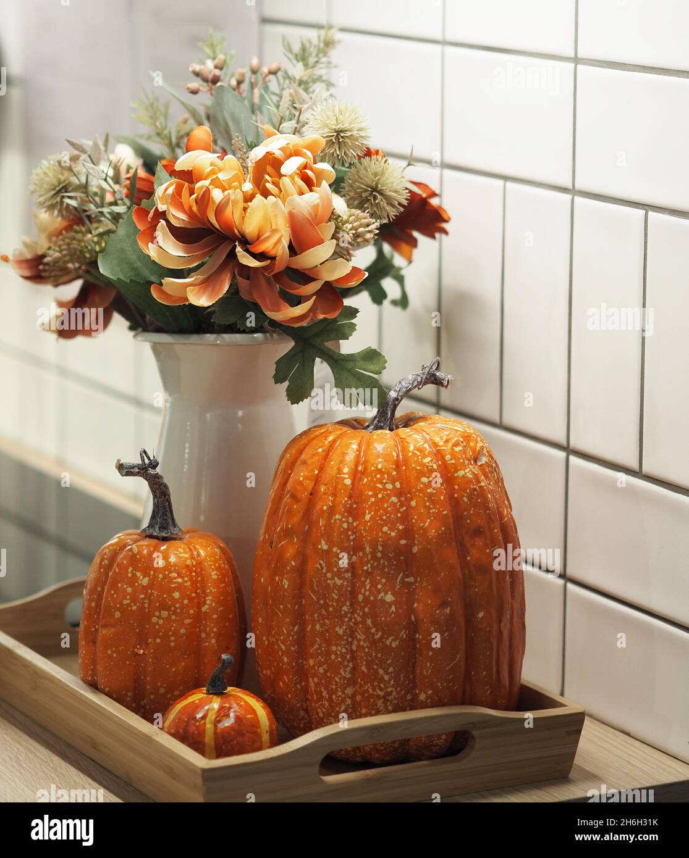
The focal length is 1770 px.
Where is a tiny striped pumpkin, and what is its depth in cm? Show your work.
Position in the image: (220, 719)
Opposite edges: (167, 712), (277, 727)
Span in pixels = √((277 − 167)² + (727 − 712)²) = 111 px
Physical span ≈ 7.7 cm
Distance = focal length × physical span ÷ span in pixels = 1770 × 7.7 ÷ 111 = 122.8 cm
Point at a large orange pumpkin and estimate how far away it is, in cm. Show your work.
Position in the image: (387, 576)
Opposite edges: (373, 761), (404, 380)
Span in pixels = √((404 − 373)² + (761 − 380)²) = 382 px
Physical span ≈ 26.6 cm
Distance = focal length × physical span ÷ span in pixels = 1770 × 26.6 ÷ 382 = 123.3 cm
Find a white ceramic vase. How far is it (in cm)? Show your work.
Position in the image: (220, 435)
Opposite edges: (213, 334), (249, 679)
Span in pixels = √((249 − 213)² + (679 − 334)²) = 347 px
Physical span ≈ 27.2 cm
Distance = focal length × physical span ÷ span in pixels = 1770 × 27.2 ÷ 347 = 138.7 cm
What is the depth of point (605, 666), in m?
1.386
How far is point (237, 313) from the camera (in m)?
1.297
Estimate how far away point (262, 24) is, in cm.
175.4
